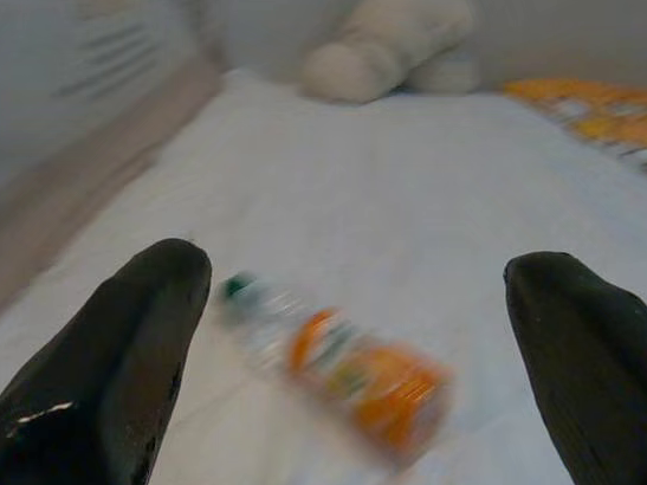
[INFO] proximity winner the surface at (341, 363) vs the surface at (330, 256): surface at (341, 363)
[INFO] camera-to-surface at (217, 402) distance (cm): 32.0
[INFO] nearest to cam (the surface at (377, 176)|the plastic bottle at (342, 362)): plastic bottle at (342, 362)
